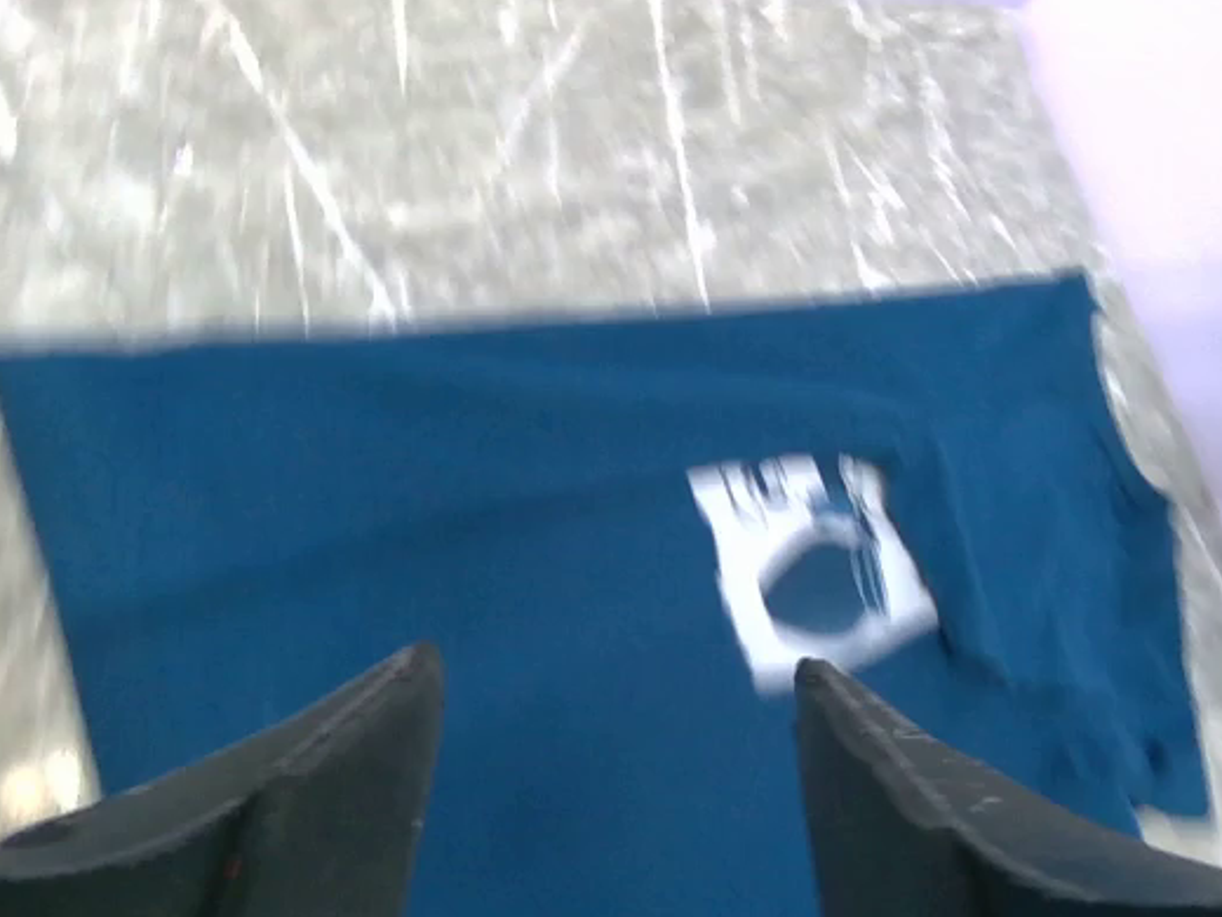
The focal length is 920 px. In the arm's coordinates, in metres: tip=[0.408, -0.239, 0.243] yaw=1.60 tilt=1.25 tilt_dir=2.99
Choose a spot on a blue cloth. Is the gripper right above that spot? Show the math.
Blue cloth: at (266, 513)
Going straight down, the gripper lands at: (344, 782)
Offset right in the image: about -0.041 m
Offset up in the image: about 0.095 m
Image right, in the arm's axes = (cos(yaw), sin(yaw)) = (cos(1.60), sin(1.60)) = (-0.029, 1.000)
Image up, in the arm's axes = (-sin(yaw), cos(yaw)) = (-1.000, -0.029)
Move = offset right * image right + offset up * image up = -0.041 * (-0.029, 1.000) + 0.095 * (-1.000, -0.029) = (-0.094, -0.044) m
Target = tip + move = (0.408, -0.239) + (-0.094, -0.044) = (0.314, -0.283) m
Distance to move = sqrt((-0.094)^2 + (-0.044)^2) = 0.104 m
Lined up (within 0.02 m)? 0.104 >= 0.02, so no
